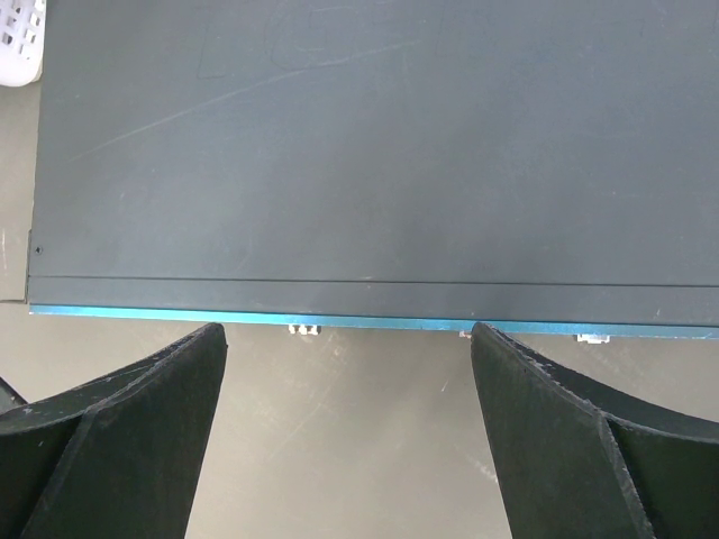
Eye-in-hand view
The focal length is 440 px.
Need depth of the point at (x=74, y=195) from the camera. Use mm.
235 mm

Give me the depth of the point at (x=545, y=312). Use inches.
7.2 in

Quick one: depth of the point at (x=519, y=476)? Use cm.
10.6 cm

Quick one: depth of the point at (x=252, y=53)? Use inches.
8.6 in

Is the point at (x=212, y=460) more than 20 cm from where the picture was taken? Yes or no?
yes

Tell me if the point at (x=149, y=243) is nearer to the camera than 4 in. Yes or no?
no

